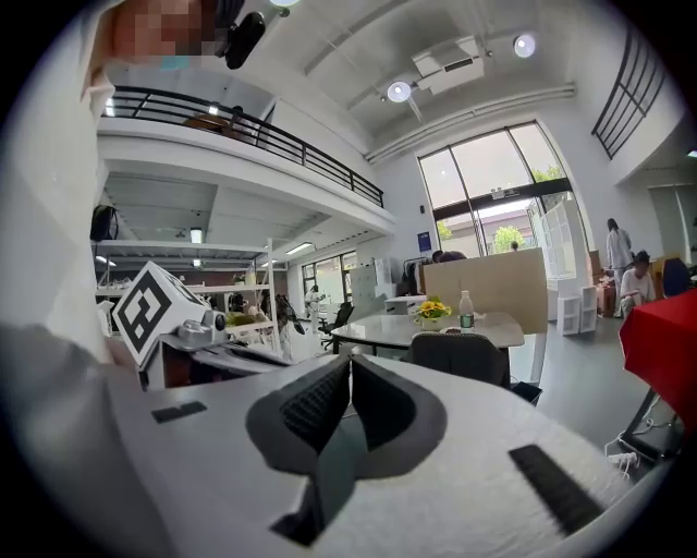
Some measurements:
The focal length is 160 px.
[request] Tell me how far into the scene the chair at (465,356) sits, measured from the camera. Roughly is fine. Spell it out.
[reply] Fifty-two centimetres
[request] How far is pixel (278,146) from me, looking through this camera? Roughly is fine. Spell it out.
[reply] Two hundred twenty-nine centimetres
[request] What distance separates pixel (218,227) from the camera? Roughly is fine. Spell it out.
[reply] Two hundred seventy-eight centimetres
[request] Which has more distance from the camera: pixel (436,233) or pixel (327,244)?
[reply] Pixel (327,244)
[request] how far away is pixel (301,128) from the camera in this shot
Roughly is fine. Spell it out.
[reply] Two hundred seventy-four centimetres
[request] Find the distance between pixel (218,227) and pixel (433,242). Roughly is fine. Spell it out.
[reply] Four hundred eighty-two centimetres
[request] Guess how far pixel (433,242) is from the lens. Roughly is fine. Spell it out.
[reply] Three hundred sixty-six centimetres
